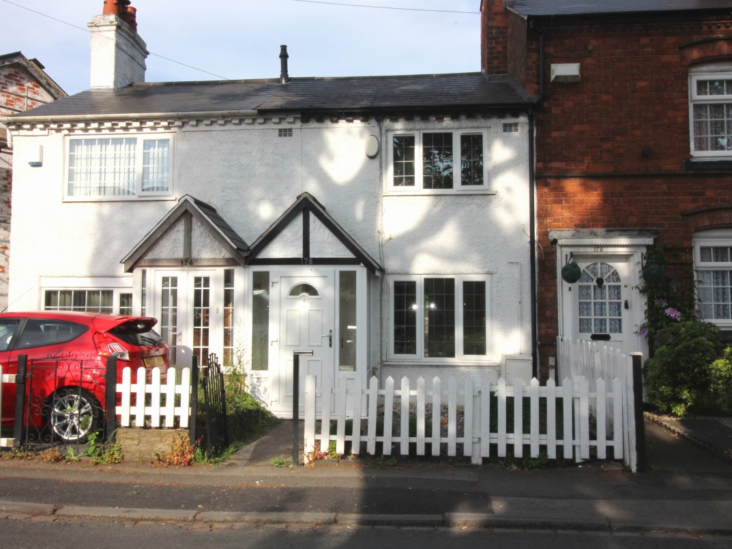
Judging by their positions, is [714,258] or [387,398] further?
[714,258]

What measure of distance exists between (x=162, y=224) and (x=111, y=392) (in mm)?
3984

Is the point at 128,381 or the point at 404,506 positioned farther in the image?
the point at 128,381

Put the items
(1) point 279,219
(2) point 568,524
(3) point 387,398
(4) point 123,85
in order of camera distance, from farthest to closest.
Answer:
(4) point 123,85 > (1) point 279,219 > (3) point 387,398 > (2) point 568,524

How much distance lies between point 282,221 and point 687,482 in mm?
6847

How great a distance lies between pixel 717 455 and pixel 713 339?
2500 millimetres

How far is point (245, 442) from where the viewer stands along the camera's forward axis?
27.1 ft

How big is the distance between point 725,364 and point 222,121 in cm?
903

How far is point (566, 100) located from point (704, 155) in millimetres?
2528

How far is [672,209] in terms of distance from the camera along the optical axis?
10.6 meters

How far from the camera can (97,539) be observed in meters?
5.14

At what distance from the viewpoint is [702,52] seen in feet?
35.3

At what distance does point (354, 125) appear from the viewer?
11.4m

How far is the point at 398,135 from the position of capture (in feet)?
37.3

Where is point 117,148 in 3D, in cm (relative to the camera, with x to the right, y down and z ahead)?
(-479, -244, 1185)

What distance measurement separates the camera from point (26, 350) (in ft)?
25.9

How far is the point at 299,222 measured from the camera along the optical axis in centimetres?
1042

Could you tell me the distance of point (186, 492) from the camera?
6.26 meters

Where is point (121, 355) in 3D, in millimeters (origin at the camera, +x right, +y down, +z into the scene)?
(-3093, 1027, 7796)

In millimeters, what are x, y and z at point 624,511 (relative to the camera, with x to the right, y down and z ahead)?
(2394, 2193, 5777)

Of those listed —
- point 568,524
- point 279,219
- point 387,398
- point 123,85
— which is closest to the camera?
point 568,524

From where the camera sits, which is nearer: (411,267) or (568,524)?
(568,524)

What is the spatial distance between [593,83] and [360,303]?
18.7ft
